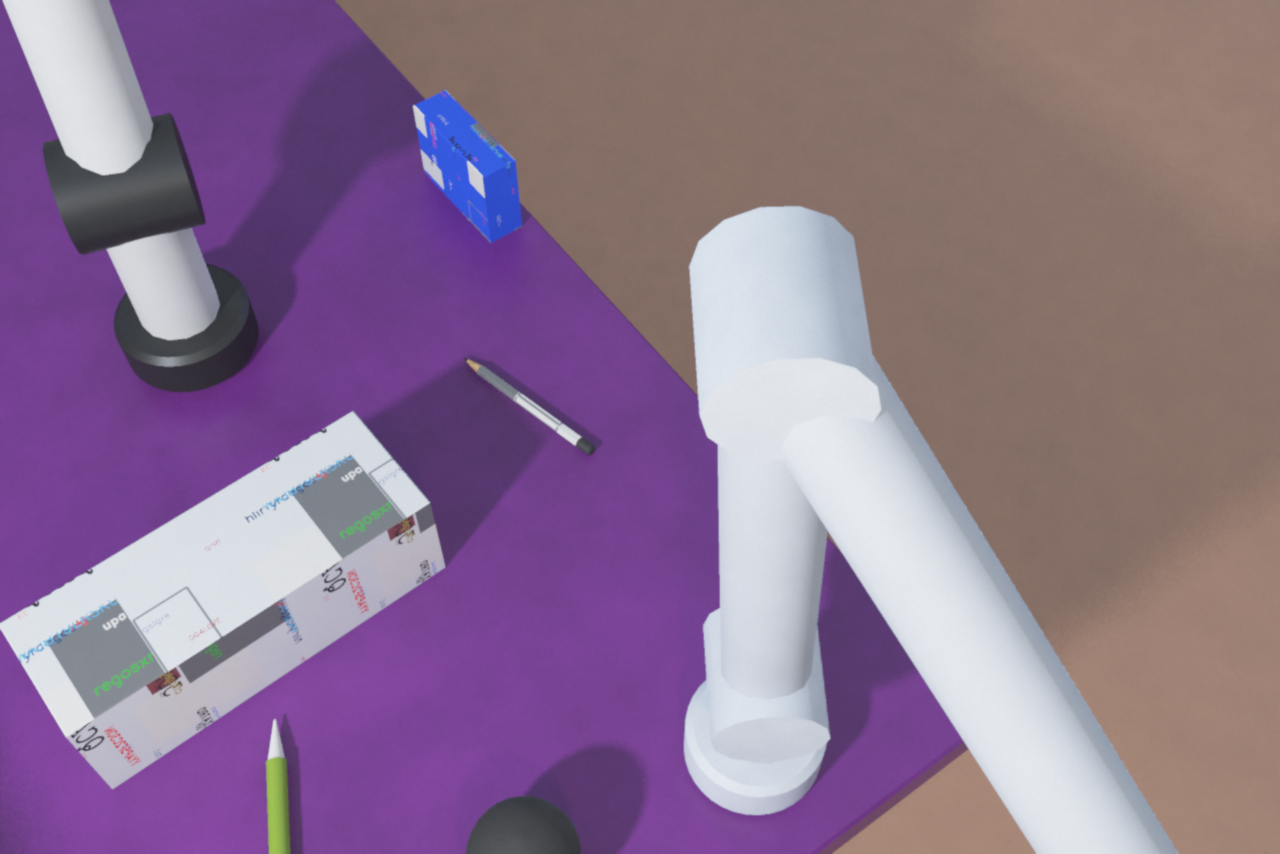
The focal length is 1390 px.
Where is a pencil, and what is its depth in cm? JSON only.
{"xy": [533, 408], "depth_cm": 86.3}
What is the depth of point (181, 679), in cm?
70.5
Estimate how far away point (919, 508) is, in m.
0.44
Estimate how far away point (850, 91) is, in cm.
226.6
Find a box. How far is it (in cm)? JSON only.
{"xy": [468, 166], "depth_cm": 90.6}
